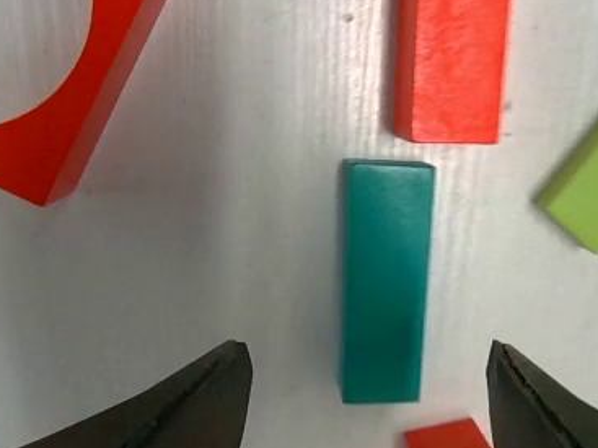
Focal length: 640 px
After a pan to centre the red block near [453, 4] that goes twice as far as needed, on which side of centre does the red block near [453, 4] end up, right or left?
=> left
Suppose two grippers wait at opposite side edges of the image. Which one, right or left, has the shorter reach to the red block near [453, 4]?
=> right
